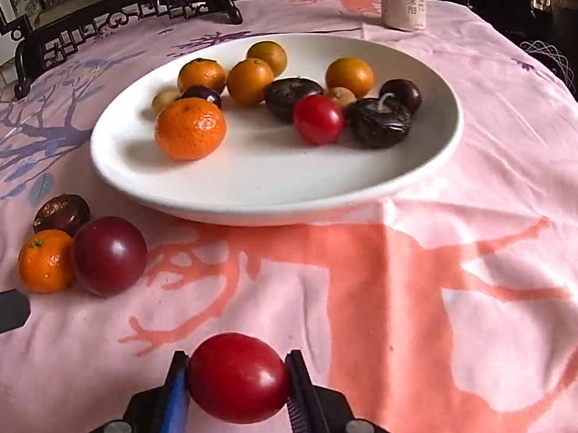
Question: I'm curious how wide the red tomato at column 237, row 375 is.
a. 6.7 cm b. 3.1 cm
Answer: b. 3.1 cm

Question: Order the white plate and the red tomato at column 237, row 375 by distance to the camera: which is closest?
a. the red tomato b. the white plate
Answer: a. the red tomato

